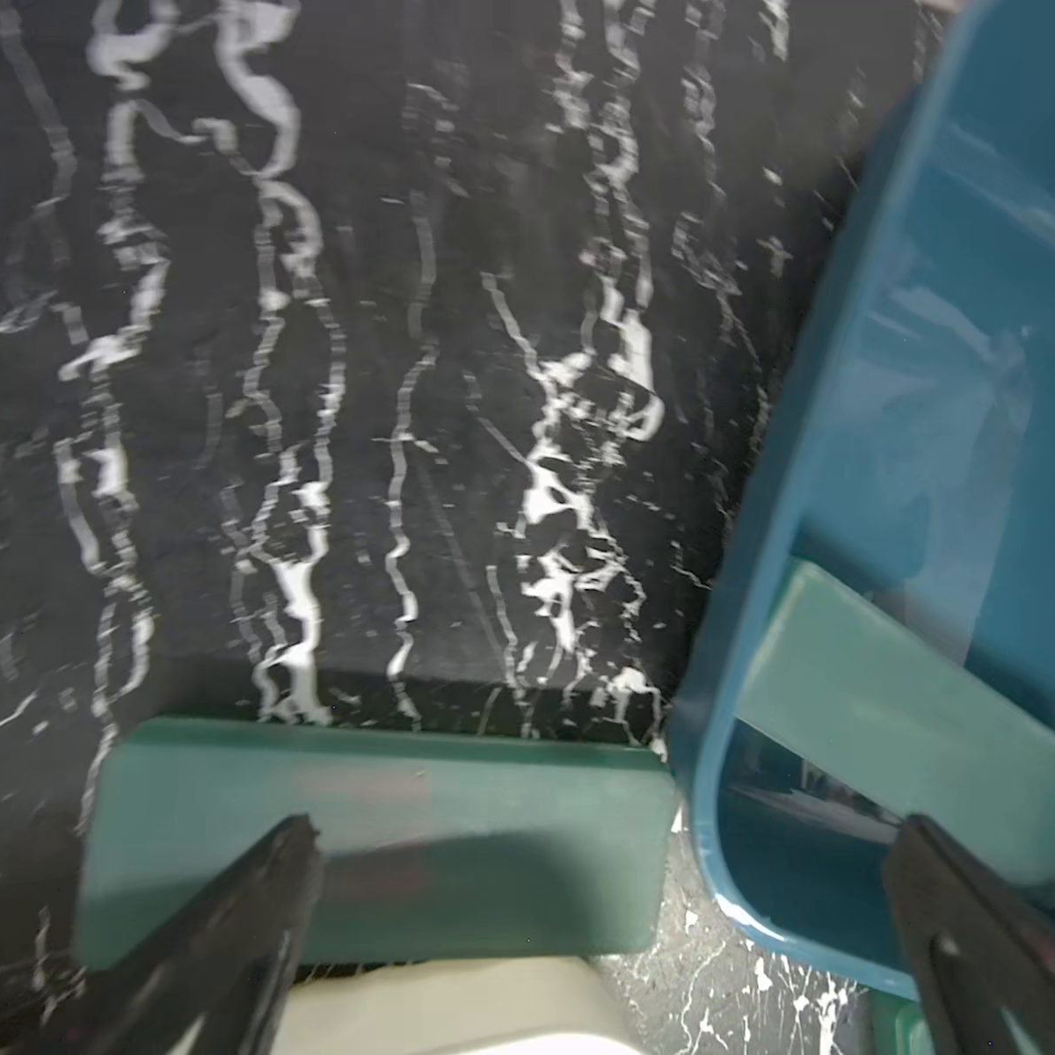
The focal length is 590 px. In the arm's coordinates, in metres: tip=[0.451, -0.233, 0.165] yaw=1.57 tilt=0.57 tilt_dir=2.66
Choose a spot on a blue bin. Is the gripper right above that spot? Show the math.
Blue bin: at (1053, 437)
Going straight down, the gripper lands at: (505, 657)
Offset right in the picture ~ 0.280 m
Offset up in the picture ~ 0.091 m
Picture right, in the arm's axes = (cos(yaw), sin(yaw)) = (cos(1.57), sin(1.57)) = (0.001, 1.000)
Picture up, in the arm's axes = (-sin(yaw), cos(yaw)) = (-1.000, 0.001)
Move = offset right * picture right + offset up * picture up = 0.280 * (0.001, 1.000) + 0.091 * (-1.000, 0.001) = (-0.091, 0.280) m
New position = tip + move = (0.451, -0.233) + (-0.091, 0.280) = (0.360, 0.047) m
Distance to move = sqrt((-0.091)**2 + 0.280**2) = 0.294 m
Lined up (within 0.02 m)? 0.294 >= 0.02, so no
